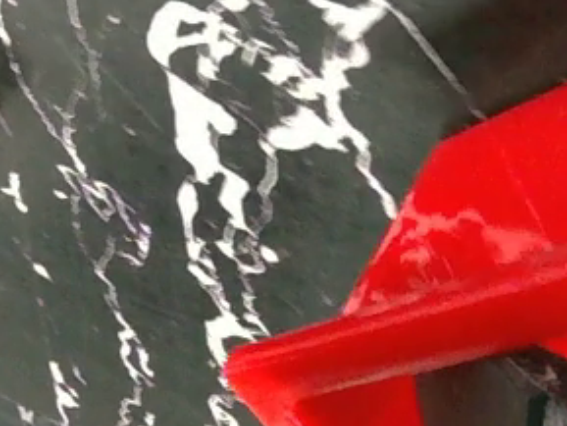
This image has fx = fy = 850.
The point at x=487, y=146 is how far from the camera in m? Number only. 0.162
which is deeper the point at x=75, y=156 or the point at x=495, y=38 point at x=75, y=156
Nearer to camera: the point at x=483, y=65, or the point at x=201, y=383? point at x=483, y=65
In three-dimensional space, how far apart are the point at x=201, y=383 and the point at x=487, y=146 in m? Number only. 0.162
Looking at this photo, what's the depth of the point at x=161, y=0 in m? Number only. 0.200
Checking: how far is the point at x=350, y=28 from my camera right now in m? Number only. 0.183
